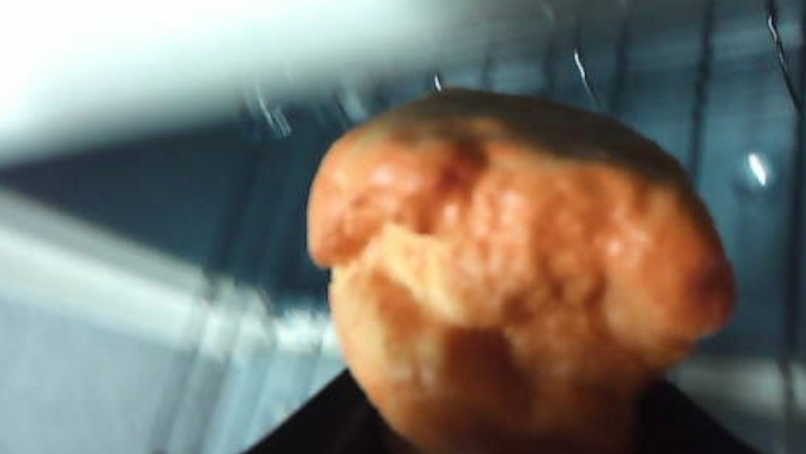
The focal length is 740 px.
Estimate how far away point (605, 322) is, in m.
0.081
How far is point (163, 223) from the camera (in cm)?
26.0
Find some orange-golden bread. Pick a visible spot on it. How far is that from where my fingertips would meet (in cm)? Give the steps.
Where the fingertips would meet: pixel (498, 352), depth ≈ 12.3 cm
Orange-golden bread: pixel (515, 290), depth ≈ 7.8 cm
Ahead = object depth - fingertip depth = 7.8 - 12.3 = -4.5 cm
Right of the fingertips ≈ 0.1 cm
Down from the fingertips ≈ -1.7 cm
Total distance = √(ahead² + right² + down²) = √((-4.5)² + 0.1² + (-1.7)²) = 4.8 cm
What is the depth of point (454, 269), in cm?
7.9
